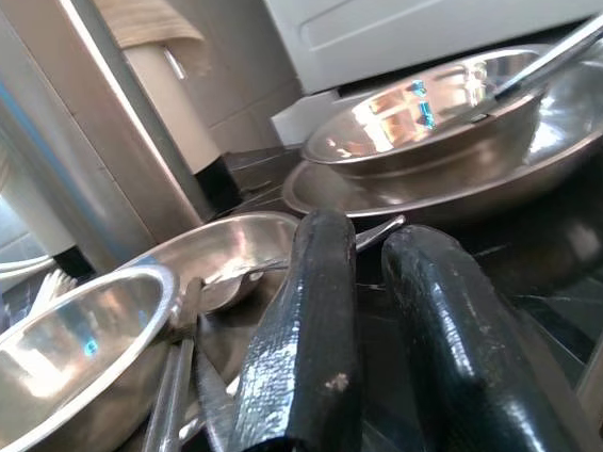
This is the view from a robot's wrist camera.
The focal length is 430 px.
Give me the depth of the point at 357,385. About 5.9 centimetres from the camera.
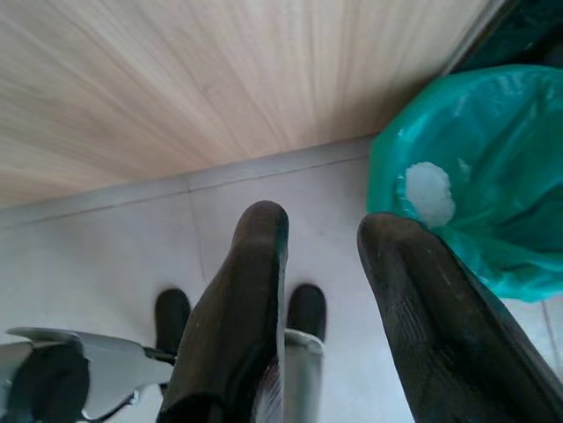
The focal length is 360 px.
Give me the depth of the point at 434,50. About 33.9 centimetres from the camera.
